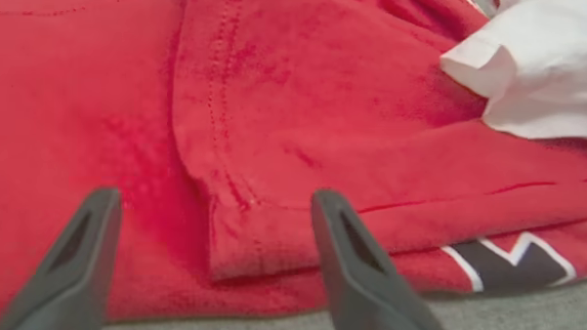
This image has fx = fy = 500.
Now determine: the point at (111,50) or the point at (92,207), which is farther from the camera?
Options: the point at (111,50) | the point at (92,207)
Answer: the point at (111,50)
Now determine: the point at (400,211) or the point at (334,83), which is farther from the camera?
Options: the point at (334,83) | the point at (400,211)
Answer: the point at (334,83)
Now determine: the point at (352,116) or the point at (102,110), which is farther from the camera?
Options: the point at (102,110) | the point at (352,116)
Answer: the point at (352,116)
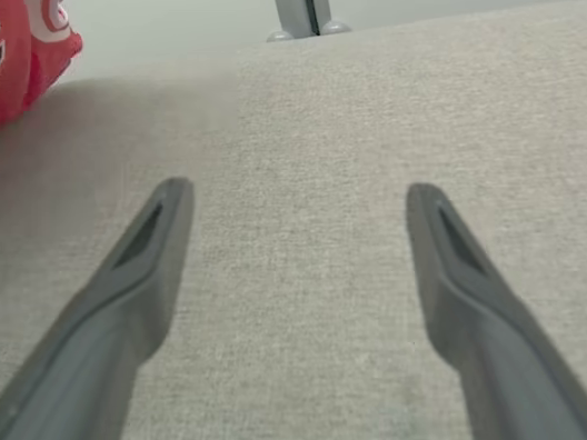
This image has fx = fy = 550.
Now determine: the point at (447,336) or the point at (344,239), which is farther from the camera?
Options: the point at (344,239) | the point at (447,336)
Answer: the point at (344,239)
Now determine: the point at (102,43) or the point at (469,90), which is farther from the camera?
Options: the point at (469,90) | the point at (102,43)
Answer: the point at (102,43)
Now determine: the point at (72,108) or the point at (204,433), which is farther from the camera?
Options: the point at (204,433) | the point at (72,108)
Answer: the point at (72,108)
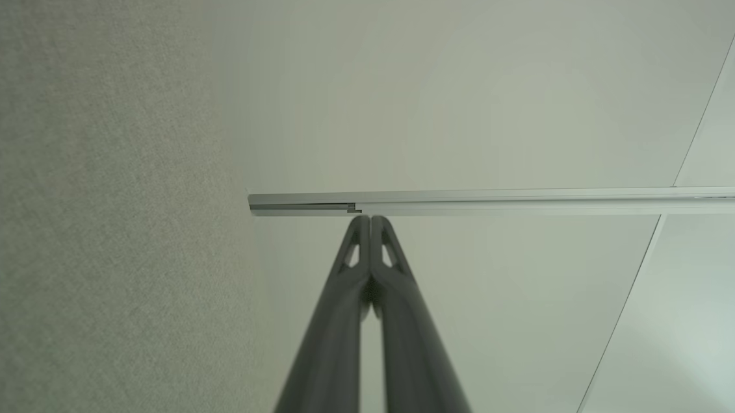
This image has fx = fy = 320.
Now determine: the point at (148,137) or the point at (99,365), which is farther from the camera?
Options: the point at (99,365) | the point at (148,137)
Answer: the point at (148,137)
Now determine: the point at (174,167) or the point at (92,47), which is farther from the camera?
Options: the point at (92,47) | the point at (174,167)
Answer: the point at (174,167)
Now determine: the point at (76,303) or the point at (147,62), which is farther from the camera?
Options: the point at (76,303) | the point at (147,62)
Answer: the point at (147,62)
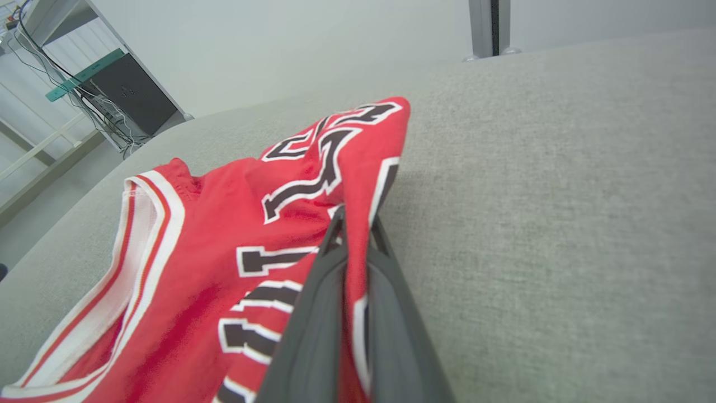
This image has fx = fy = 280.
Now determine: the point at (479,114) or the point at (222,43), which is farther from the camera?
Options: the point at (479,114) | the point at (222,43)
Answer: the point at (222,43)
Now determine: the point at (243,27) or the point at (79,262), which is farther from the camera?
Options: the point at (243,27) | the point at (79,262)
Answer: the point at (243,27)
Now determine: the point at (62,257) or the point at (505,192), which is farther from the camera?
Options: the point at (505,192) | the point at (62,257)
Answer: the point at (62,257)
